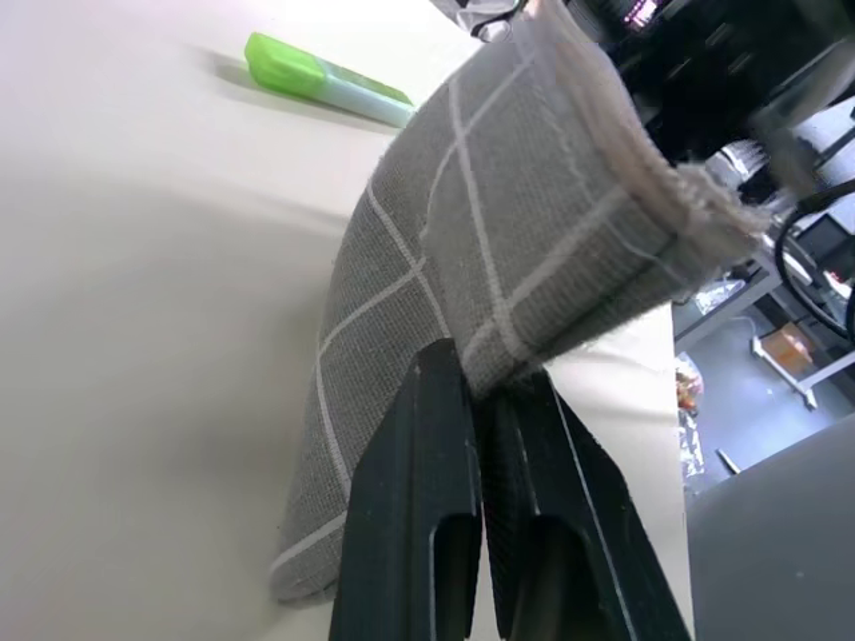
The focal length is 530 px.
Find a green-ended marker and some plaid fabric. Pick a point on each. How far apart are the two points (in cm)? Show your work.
Green-ended marker: at (322, 80), depth ≈ 30.2 cm
Plaid fabric: at (521, 227), depth ≈ 7.2 cm
Difference across the image ≈ 14.6 cm
Depth difference = 30.2 - 7.2 = 23.0 cm
Total distance = √(difference across the image² + depth difference²) = √(14.6² + 23.0²) = 27.2 cm
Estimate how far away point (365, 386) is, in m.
0.11
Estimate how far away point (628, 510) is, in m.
0.06
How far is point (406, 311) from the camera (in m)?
0.11
